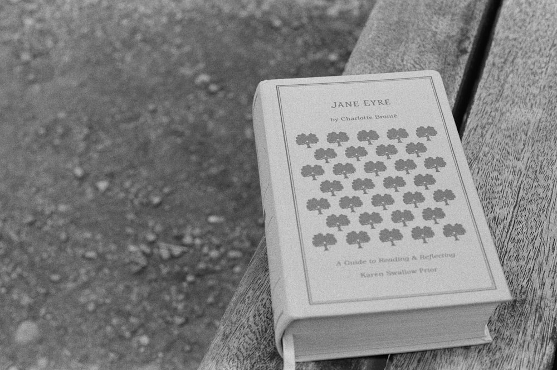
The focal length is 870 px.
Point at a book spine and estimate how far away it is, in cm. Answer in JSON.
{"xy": [270, 215], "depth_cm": 57.8}
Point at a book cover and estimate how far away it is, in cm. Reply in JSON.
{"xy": [370, 198], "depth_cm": 56.9}
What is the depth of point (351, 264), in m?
0.543
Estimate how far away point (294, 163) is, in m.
0.585
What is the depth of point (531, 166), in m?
0.639
